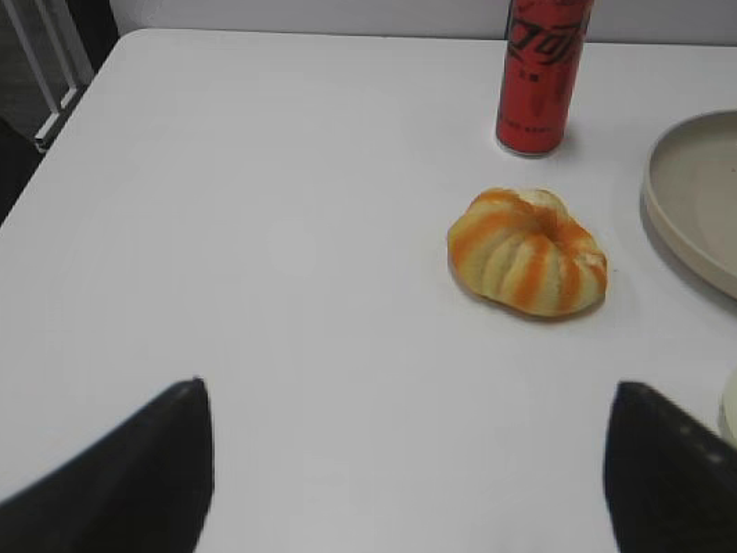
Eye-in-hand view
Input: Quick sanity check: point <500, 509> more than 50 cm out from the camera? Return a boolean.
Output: False
